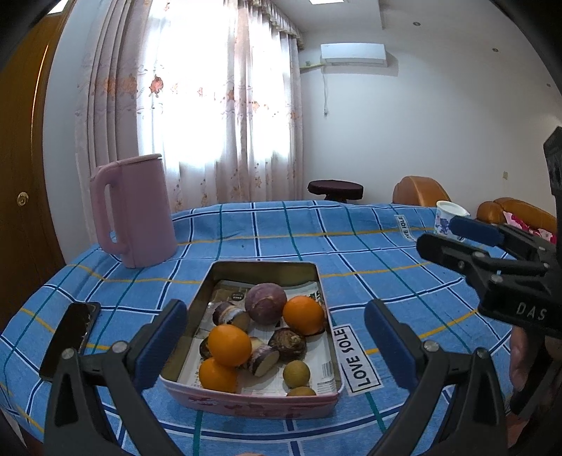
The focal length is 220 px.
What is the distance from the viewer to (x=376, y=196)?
2370 mm

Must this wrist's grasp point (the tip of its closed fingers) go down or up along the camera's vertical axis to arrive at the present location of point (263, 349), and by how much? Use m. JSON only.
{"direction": "down", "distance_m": 0.065}

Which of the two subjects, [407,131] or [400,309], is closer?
[400,309]

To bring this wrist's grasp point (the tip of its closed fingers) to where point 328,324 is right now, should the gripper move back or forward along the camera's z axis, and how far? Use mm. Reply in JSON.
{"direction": "forward", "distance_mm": 65}

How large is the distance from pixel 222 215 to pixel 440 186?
1588 mm

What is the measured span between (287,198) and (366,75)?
186.7cm

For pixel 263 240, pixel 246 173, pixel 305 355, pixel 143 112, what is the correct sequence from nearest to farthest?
pixel 305 355 → pixel 263 240 → pixel 143 112 → pixel 246 173

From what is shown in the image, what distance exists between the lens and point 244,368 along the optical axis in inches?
6.86

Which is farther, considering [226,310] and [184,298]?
[184,298]

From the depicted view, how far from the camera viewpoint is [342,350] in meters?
0.206

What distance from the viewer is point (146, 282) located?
0.316 meters

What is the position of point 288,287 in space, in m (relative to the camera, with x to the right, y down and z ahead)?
(0.020, 0.070, 0.313)

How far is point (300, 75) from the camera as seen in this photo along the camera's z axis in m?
2.019

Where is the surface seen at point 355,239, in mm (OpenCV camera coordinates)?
(185, 0, 467)

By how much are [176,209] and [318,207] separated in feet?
2.964

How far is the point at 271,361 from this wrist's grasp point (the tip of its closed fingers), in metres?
0.095

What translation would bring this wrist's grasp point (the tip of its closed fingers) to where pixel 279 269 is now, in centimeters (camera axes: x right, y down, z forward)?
(0.7, 0.7, 17.2)

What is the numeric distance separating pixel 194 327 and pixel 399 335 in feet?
0.723

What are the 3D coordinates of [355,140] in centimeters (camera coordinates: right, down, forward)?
(97.5, -120.0, 225.9)

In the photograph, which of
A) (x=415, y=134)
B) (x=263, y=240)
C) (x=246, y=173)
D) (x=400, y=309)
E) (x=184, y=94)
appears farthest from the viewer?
(x=415, y=134)

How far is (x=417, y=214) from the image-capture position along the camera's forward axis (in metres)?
0.516

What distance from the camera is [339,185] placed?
2.159m

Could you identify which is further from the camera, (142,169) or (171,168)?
(171,168)

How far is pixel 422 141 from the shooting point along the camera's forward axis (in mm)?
1880

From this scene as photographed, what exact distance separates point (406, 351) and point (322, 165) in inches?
107.02

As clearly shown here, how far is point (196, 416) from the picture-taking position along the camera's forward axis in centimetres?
13.2

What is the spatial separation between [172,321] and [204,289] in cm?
17.7
